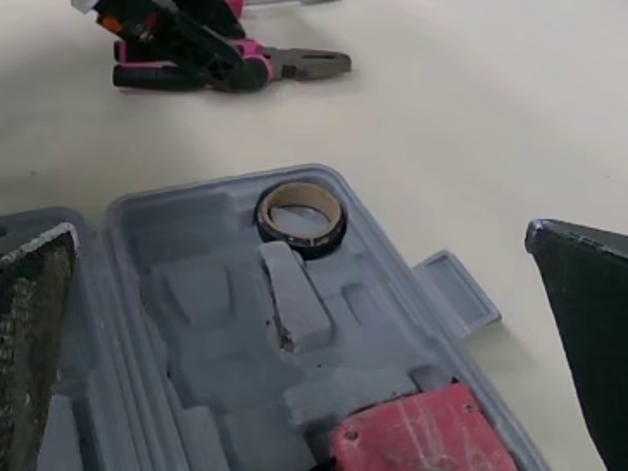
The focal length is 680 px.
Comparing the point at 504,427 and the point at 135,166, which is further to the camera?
the point at 135,166

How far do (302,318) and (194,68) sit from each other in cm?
19.4

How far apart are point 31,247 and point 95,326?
0.193 m

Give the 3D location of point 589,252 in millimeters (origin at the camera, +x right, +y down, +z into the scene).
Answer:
(35, 2, 90)

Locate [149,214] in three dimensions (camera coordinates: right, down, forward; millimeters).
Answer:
(-77, -10, 309)

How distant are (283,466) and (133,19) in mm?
267

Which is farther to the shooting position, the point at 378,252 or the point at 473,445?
the point at 378,252

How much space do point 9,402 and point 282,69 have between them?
1.231 ft

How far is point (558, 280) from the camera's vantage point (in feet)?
0.327

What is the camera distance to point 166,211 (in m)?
0.313

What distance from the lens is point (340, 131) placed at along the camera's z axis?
39.9cm

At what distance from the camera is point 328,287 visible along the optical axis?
0.985 ft

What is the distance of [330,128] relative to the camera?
0.399 metres

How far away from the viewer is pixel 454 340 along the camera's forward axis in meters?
0.282

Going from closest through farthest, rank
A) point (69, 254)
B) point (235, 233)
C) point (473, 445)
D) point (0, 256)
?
point (0, 256) → point (69, 254) → point (473, 445) → point (235, 233)

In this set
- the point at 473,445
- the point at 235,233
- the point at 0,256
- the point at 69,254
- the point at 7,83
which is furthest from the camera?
the point at 7,83

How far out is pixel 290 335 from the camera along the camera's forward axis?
27.5 cm

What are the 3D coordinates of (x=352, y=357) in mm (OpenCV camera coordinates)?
(15, 49, 275)

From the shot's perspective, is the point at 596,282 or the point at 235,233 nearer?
the point at 596,282

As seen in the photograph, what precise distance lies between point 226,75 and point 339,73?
76 millimetres

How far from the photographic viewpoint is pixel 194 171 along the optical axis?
0.354 metres

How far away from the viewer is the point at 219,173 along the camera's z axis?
1.166 feet

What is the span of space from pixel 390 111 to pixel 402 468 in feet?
0.802
